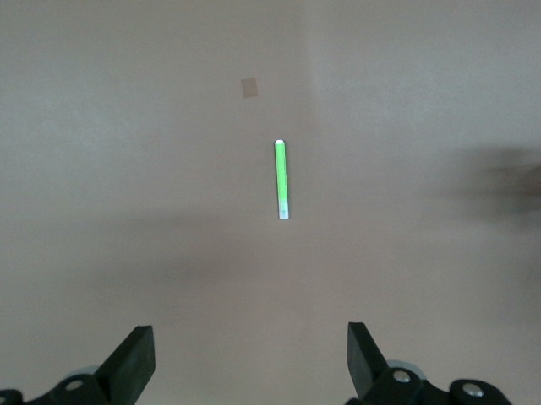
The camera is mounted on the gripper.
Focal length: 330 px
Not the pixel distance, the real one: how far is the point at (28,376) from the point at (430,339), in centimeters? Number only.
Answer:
77.4
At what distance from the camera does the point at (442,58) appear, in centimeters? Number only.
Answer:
51.2
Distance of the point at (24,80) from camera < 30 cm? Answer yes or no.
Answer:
no
